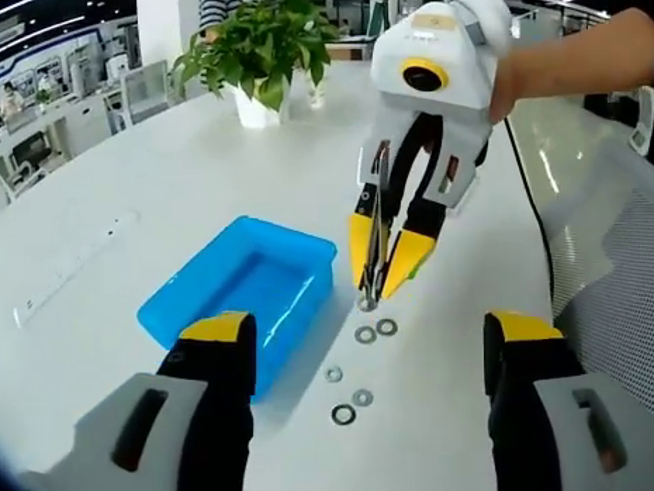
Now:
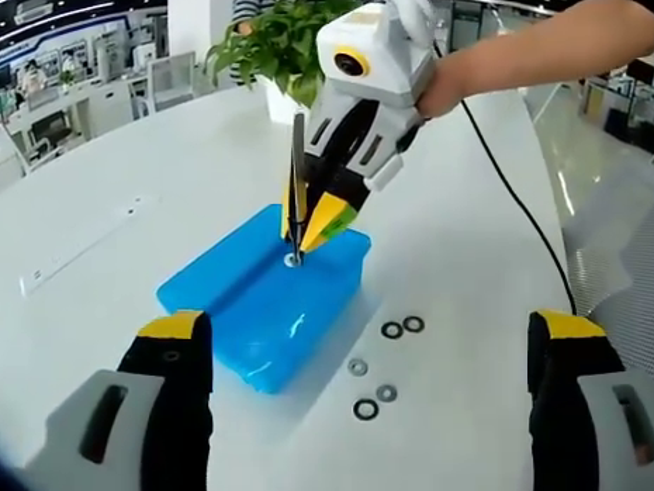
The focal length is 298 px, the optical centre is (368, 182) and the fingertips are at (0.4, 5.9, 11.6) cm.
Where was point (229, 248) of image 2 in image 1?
[205, 262]
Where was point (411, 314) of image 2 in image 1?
[384, 317]
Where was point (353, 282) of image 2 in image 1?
[325, 288]
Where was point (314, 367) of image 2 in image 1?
[291, 376]
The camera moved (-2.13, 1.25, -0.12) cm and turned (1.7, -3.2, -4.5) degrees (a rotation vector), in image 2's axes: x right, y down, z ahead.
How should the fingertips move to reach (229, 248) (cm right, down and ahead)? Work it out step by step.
Match in image 1: (205, 262)
Lens distortion: too large to triangulate
Depth ≈ 25.9 cm
Right of the camera ≈ -13.3 cm
Down from the camera ≈ 6.3 cm
Offset = (right, down, depth) − fingertips = (-13.3, 6.3, 25.9) − (0.4, 5.9, 11.6) = (-13.7, 0.4, 14.3) cm
Between the fingers? no
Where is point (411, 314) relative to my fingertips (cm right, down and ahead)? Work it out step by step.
Match in image 1: (384, 317)
Lens distortion: too large to triangulate
Depth ≈ 25.5 cm
Right of the camera ≈ 4.0 cm
Down from the camera ≈ 12.3 cm
Offset = (right, down, depth) − fingertips = (4.0, 12.3, 25.5) − (0.4, 5.9, 11.6) = (3.6, 6.4, 13.9) cm
Between the fingers? no
